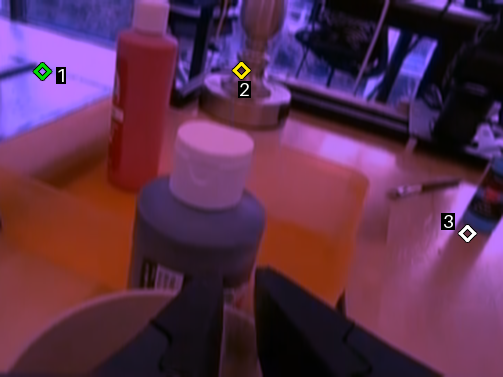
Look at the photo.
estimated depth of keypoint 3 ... 49.5 cm
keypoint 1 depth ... 297.6 cm
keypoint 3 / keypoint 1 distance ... 311.4 cm
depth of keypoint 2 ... 62.1 cm
